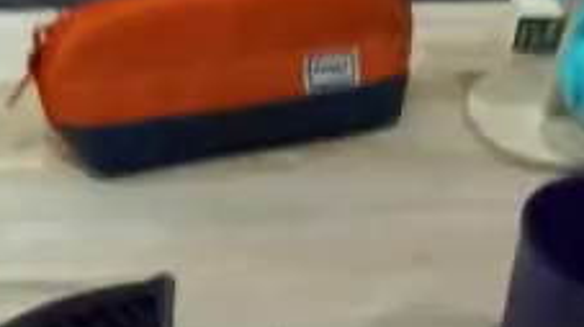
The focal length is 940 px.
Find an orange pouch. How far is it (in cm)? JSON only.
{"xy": [204, 68], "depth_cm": 54.8}
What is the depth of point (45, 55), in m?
0.548
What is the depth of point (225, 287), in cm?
51.0
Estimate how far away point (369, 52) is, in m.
0.577
